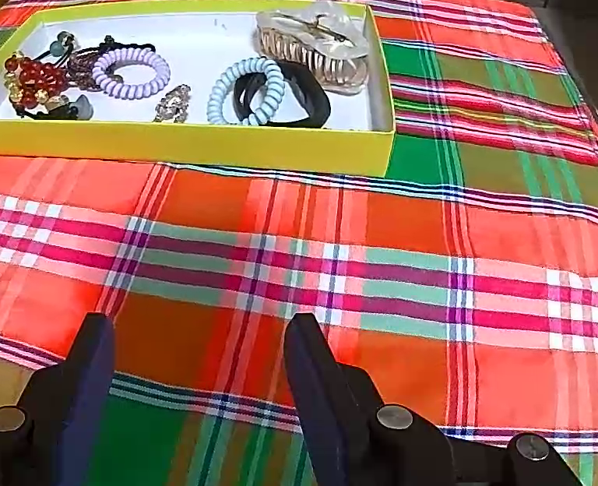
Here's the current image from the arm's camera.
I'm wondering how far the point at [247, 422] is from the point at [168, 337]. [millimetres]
53
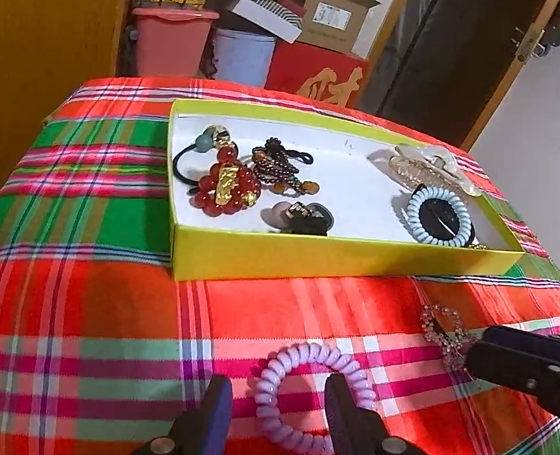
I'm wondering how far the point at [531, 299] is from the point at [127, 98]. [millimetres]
442
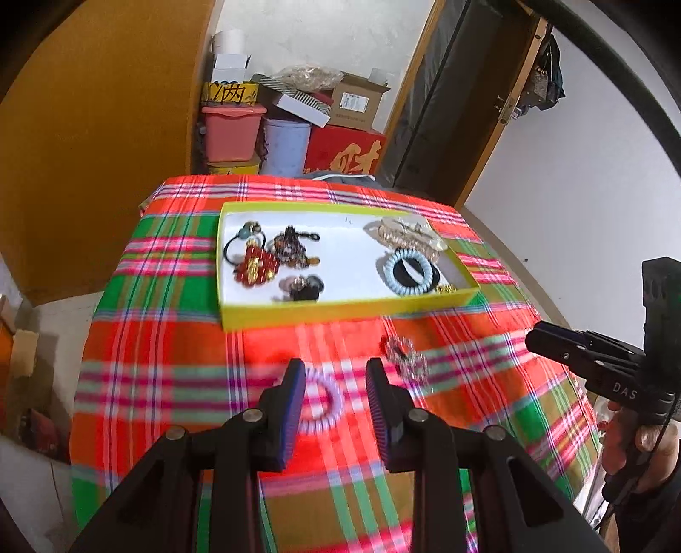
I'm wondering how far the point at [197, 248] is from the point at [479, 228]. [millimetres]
2134
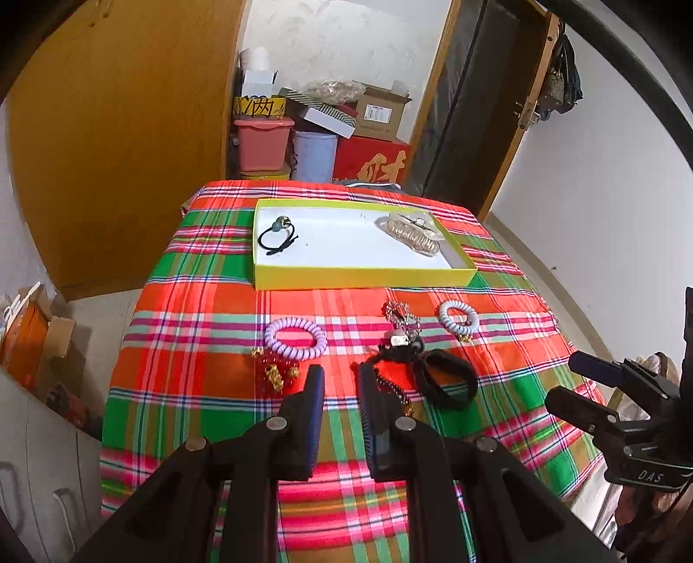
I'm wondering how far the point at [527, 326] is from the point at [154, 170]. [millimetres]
914
